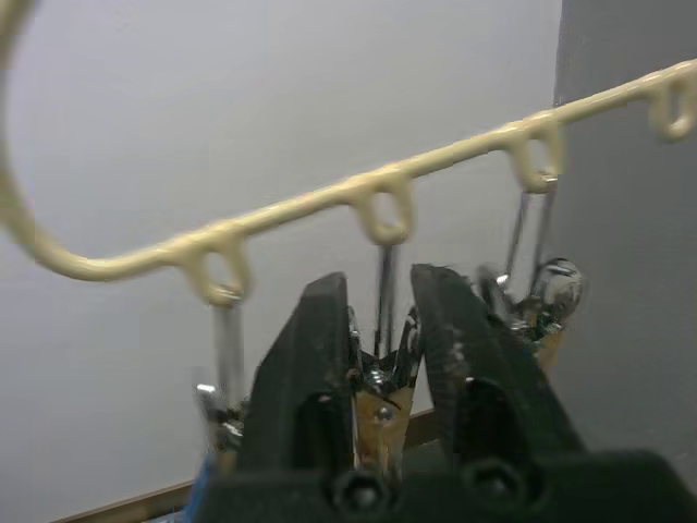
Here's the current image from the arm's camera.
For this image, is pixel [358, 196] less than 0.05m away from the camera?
no
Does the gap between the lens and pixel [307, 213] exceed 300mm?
no
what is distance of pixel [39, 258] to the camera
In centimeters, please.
Somewhere near 11.9cm.
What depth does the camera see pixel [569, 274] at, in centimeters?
The depth is 20.9cm.
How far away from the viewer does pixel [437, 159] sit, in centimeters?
Depth: 13.5cm.
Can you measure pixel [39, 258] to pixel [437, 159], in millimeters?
Straight line: 119mm.
